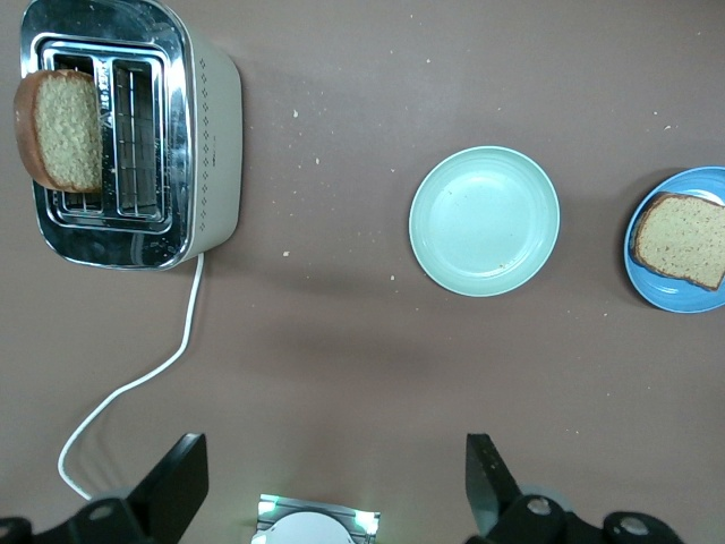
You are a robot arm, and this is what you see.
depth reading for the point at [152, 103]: 43cm
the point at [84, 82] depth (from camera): 40cm
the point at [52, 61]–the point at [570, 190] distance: 59cm
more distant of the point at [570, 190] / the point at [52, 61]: the point at [570, 190]
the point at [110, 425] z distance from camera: 67cm
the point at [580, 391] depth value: 65cm
